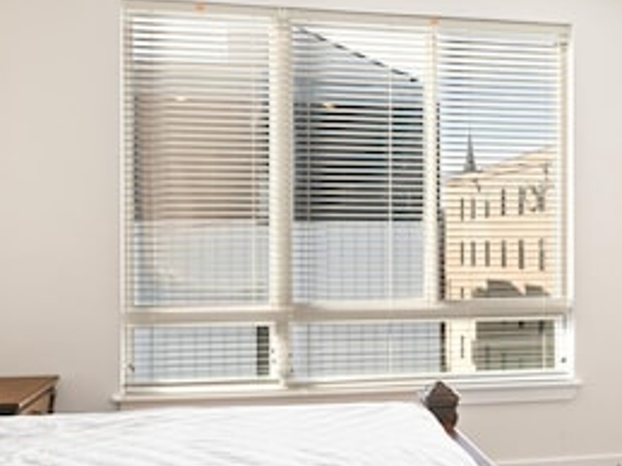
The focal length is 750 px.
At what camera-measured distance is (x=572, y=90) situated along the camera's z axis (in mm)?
4272

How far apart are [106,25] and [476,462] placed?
2.86m

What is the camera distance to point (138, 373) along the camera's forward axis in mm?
4080

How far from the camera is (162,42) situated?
13.3 feet

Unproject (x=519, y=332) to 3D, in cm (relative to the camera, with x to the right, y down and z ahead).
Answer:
(124, 58, 432)

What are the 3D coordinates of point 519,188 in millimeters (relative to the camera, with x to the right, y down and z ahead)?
(1221, -258, 4266)

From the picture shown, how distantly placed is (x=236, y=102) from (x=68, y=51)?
0.87m

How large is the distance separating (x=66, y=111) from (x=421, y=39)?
1.94m

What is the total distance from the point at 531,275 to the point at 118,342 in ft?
7.57

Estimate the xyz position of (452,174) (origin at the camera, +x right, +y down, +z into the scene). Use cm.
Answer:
(82, -34, 424)

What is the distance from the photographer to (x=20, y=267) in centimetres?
394

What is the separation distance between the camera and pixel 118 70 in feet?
13.1

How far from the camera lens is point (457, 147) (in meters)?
4.25

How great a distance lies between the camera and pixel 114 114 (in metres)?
3.98

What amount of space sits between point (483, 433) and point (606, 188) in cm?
159

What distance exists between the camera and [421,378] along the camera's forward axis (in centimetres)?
422

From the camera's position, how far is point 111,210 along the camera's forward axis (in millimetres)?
3978

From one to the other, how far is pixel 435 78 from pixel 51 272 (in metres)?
2.30
